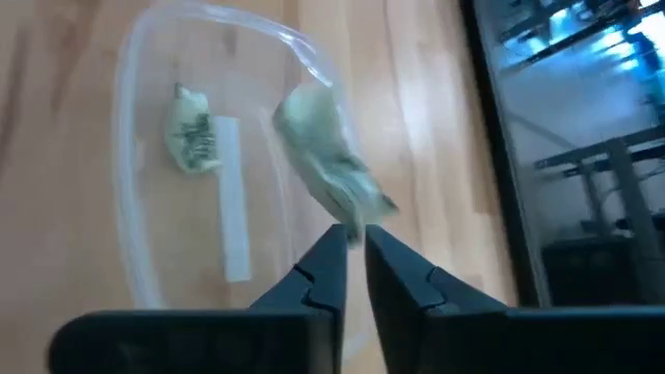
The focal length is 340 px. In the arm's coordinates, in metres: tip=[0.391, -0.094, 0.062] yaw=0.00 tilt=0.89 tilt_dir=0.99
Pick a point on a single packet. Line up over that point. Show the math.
Single packet: at (355, 220)
Spot straight below the gripper: (269, 266)
Error right in the image ≈ -0.004 m
Error up in the image ≈ 0.007 m
Image right, in the arm's axes = (cos(yaw), sin(yaw)) = (cos(0.00), sin(0.00)) = (1.000, 0.000)
Image up, in the arm's axes = (-sin(yaw), cos(yaw)) = (0.000, 1.000)
Move = error right × image right + error up × image up = -0.004 × (1.000, 0.000) + 0.007 × (0.000, 1.000) = (-0.004, 0.007) m
Goal = tip + move = (0.391, -0.094) + (-0.004, 0.007) = (0.387, -0.087) m
Distance to move = √((-0.004)² + 0.007²) = 0.008 m
Lined up to begin with (within 0.02 m)? 0.008 < 0.02, so yes
